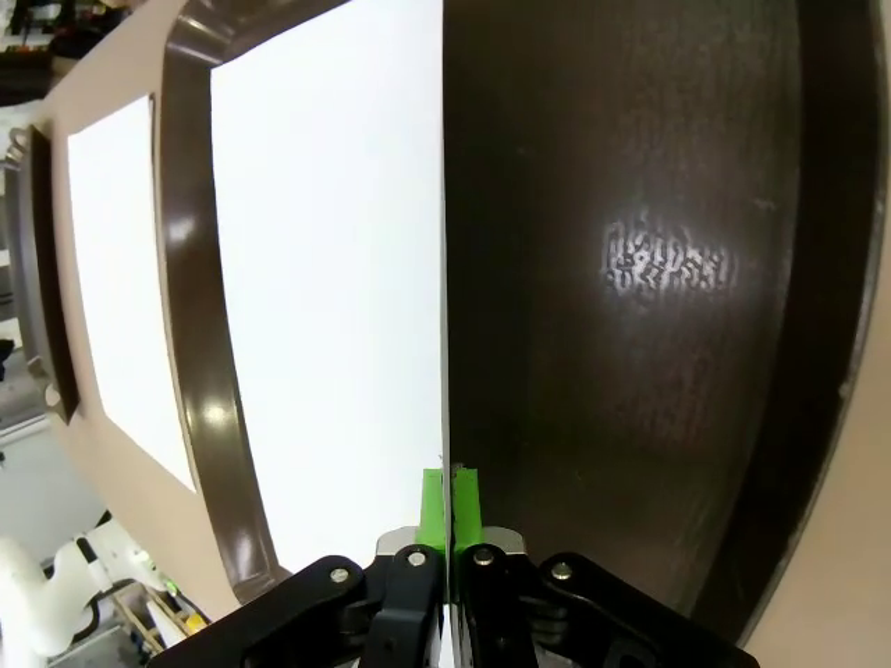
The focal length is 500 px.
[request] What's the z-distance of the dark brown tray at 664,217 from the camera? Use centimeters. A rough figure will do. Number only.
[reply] 12
